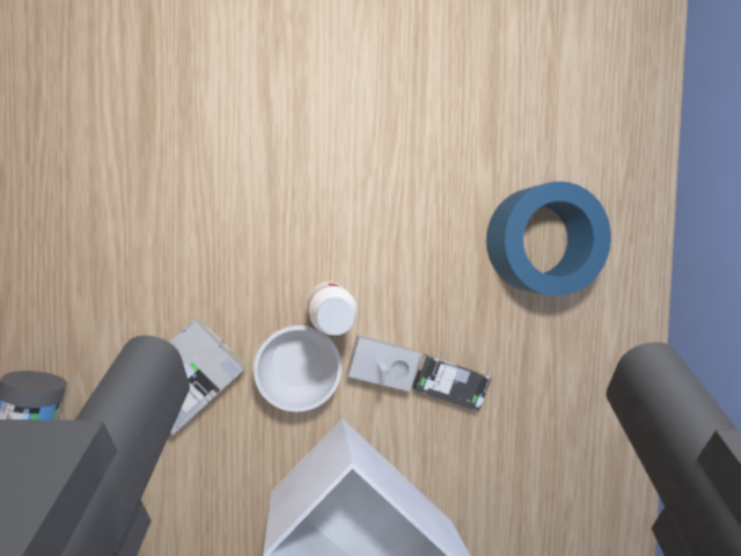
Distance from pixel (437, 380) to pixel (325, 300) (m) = 0.179 m
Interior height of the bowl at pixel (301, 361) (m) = 0.029 m
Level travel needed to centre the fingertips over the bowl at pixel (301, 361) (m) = 0.090 m
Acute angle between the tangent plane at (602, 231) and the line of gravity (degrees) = 90°
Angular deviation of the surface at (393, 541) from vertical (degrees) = 90°
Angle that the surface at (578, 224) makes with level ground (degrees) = 90°
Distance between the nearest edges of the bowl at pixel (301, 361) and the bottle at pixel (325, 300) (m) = 0.006 m
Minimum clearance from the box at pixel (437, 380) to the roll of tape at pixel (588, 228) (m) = 0.102 m
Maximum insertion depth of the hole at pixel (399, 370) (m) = 0.012 m
